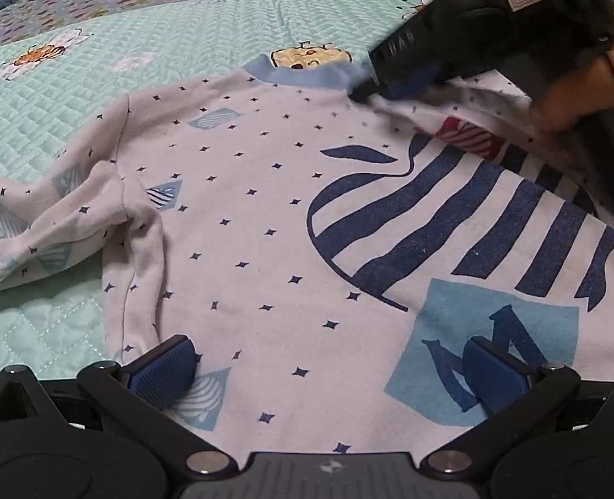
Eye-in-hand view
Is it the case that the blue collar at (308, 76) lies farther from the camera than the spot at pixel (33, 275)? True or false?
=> True.
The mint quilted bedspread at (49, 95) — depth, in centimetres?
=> Approx. 31.9 centimetres.
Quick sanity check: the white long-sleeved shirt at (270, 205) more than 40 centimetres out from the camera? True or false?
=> False.
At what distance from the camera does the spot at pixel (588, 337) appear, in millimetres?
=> Approx. 128 millimetres.
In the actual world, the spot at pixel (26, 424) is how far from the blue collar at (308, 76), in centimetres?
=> Approx. 28.5 centimetres.
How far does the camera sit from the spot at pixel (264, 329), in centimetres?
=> Approx. 14.0 centimetres.
